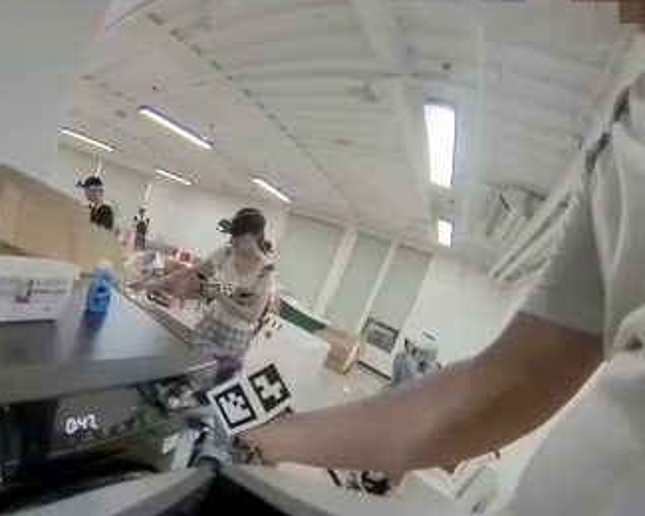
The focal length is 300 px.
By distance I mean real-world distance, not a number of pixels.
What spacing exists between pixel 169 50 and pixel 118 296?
9.405 feet

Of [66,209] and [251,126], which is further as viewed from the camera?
[251,126]

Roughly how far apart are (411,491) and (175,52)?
419.6 centimetres

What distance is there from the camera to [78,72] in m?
1.174

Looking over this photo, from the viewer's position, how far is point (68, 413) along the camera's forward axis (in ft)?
0.758

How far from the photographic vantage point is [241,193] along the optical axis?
16.773 feet

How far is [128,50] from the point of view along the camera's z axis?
2433 mm

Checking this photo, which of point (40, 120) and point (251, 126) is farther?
point (251, 126)

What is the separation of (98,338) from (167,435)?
218mm

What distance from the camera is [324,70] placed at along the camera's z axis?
7.897 ft

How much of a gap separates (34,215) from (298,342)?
3.001 m

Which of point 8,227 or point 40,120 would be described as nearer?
point 8,227

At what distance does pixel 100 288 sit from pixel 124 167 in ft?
17.582

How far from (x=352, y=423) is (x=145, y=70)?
12.748 ft

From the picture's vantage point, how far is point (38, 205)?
30.99 inches

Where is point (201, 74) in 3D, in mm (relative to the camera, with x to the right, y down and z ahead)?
(-1072, -1938, 2776)

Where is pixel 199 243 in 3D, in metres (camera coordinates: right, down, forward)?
(-2.018, -0.306, 4.796)

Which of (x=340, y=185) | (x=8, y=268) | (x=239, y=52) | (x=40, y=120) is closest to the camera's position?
(x=8, y=268)

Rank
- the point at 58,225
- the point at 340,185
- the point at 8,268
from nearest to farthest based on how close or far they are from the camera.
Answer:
1. the point at 8,268
2. the point at 58,225
3. the point at 340,185

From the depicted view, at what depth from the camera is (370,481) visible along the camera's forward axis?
2043 millimetres

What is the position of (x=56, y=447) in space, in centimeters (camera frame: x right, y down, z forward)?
(-30.9, 22.8, 21.5)

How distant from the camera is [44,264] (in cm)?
33.2

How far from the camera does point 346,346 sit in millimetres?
4436
